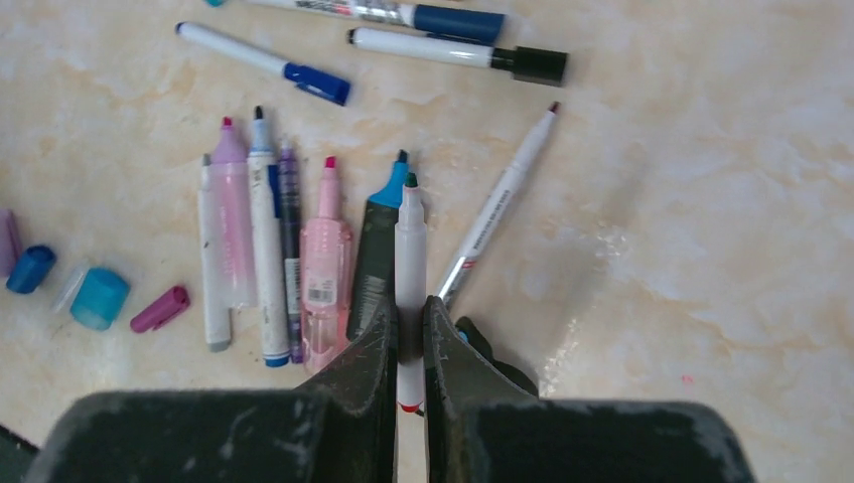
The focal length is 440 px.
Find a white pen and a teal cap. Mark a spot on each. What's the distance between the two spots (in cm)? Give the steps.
White pen: at (506, 190), depth ~ 19.9 cm
Teal cap: at (102, 296), depth ~ 25.9 cm
Difference across the image ~ 23.8 cm
Depth difference = 25.9 - 19.9 = 6.0 cm
Straight-line distance = sqrt(difference across the image**2 + depth difference**2) = sqrt(23.8**2 + 6.0**2) = 24.5 cm
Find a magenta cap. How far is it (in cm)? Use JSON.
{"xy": [167, 307], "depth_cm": 25.2}
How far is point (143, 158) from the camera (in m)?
0.256
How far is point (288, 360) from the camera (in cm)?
23.9
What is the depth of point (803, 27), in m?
0.173
